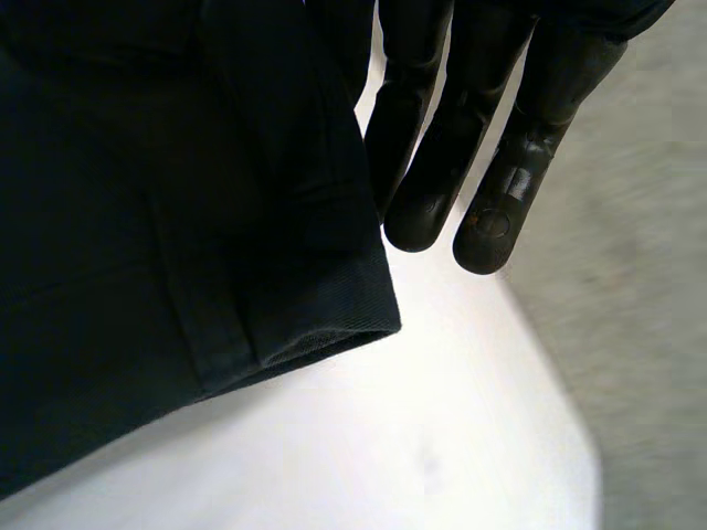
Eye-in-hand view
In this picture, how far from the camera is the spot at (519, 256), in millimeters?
Roughly 625 mm from the viewpoint.
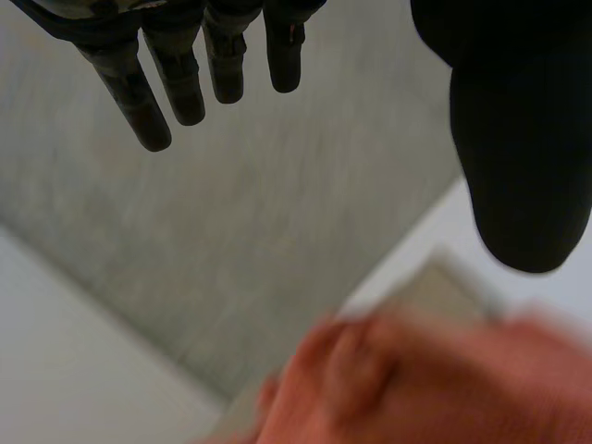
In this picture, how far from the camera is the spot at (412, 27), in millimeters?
Roughly 577 mm from the viewpoint.
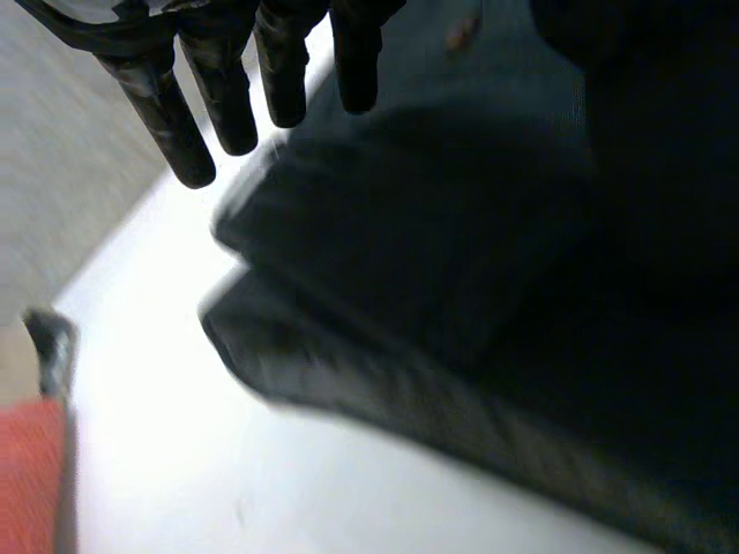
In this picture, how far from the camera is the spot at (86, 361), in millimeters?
Roughly 355 mm from the viewpoint.
